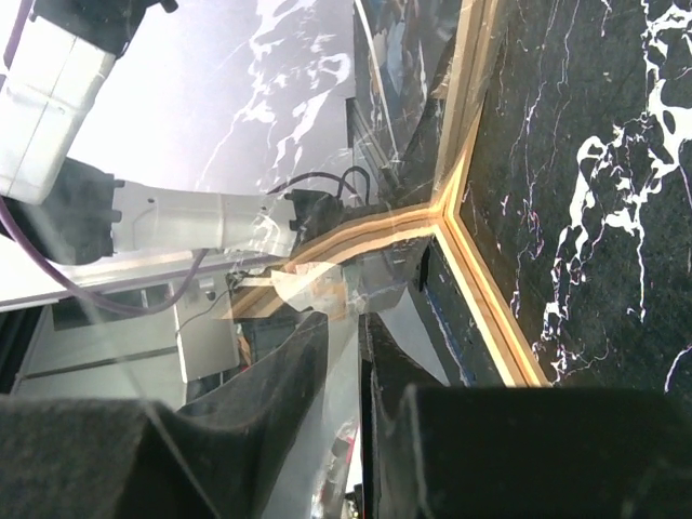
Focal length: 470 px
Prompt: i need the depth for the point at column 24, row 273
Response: Roughly 847 mm.

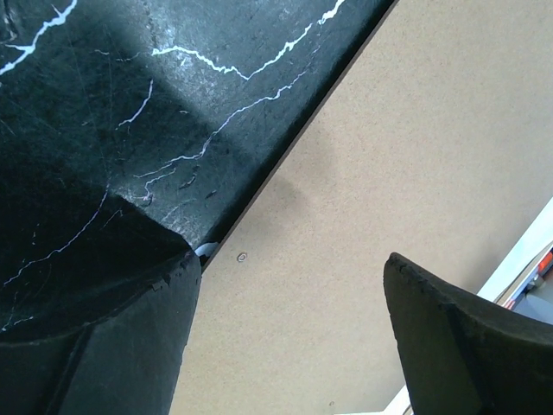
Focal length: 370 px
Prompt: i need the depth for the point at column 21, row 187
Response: Roughly 101 mm.

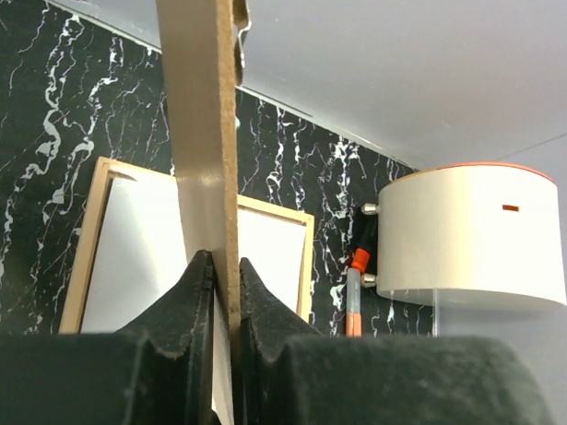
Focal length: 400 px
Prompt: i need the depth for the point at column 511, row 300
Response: Roughly 564 mm.

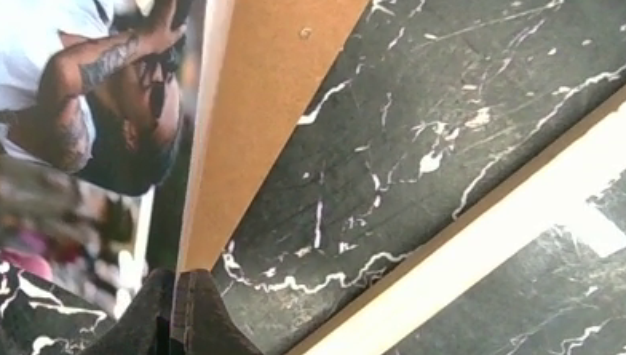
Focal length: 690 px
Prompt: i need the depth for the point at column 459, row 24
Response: Roughly 244 mm.

